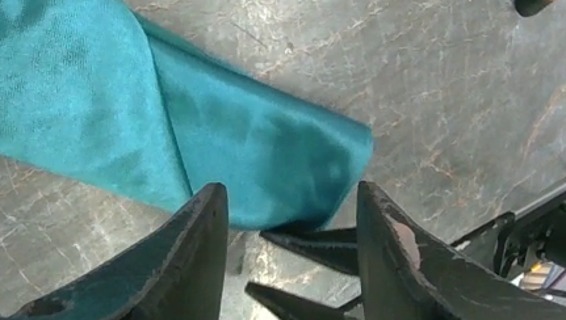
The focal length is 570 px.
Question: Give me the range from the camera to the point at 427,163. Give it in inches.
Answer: 17.7

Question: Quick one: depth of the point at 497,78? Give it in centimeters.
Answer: 46.9

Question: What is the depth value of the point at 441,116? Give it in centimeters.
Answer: 43.9

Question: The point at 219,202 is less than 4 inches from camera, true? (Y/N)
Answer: N

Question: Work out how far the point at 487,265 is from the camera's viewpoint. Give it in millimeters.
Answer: 583

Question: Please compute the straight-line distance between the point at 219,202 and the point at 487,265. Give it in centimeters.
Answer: 51.4

